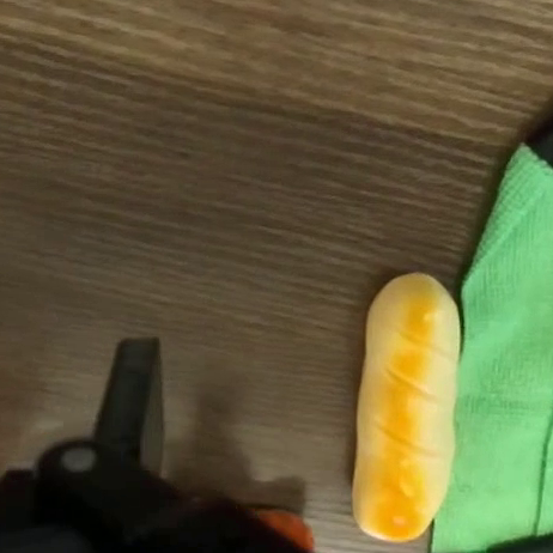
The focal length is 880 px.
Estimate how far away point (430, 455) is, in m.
0.298
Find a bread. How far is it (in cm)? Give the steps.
Position in the image: (406, 408)
Opposite edges: (399, 542), (414, 273)
Apparent span = sqrt((414 - 399)^2 + (542 - 273)^2) = 269 px
True span ≈ 9.6 cm
Distance from the camera = focal length * true span / apparent span = 880 * 9.6 / 269 = 31.4 cm
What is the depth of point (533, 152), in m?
0.276
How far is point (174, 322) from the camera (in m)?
0.303
